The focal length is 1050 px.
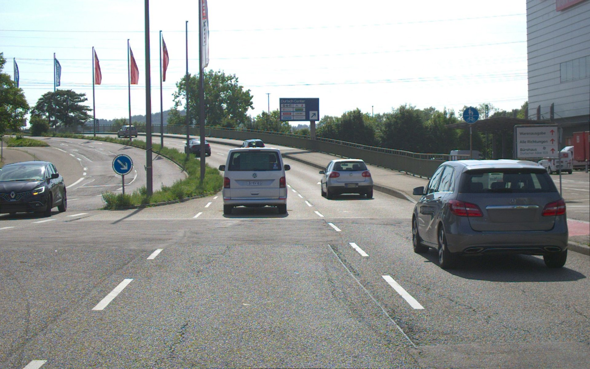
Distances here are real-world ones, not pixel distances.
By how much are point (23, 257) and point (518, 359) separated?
409 inches

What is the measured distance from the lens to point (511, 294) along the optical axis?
11.8m

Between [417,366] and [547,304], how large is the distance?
378cm

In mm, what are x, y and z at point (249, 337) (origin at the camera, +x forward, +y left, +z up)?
(9089, 379, -1342)

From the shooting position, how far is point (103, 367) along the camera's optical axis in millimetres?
7707

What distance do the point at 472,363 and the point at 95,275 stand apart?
7.30 m

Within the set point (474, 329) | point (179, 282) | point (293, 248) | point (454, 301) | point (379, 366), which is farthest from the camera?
point (293, 248)

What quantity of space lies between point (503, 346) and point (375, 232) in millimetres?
12759

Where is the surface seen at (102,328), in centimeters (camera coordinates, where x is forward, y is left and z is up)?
(942, 171, -132)

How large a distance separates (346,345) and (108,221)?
17359 mm

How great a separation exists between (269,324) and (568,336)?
107 inches

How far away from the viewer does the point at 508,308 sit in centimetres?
1078

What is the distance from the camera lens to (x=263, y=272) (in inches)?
558

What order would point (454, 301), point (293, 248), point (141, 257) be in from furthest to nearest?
point (293, 248)
point (141, 257)
point (454, 301)

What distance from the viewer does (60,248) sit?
58.9 ft

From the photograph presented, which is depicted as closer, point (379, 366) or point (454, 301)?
point (379, 366)

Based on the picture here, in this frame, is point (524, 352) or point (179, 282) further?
point (179, 282)

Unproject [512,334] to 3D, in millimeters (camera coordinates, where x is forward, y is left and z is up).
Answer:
(9230, -1919, -1336)

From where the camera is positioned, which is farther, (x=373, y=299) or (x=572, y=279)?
(x=572, y=279)

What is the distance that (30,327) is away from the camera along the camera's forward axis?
9551mm

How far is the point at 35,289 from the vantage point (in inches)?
485

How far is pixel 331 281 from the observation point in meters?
13.3

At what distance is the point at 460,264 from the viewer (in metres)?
14.3
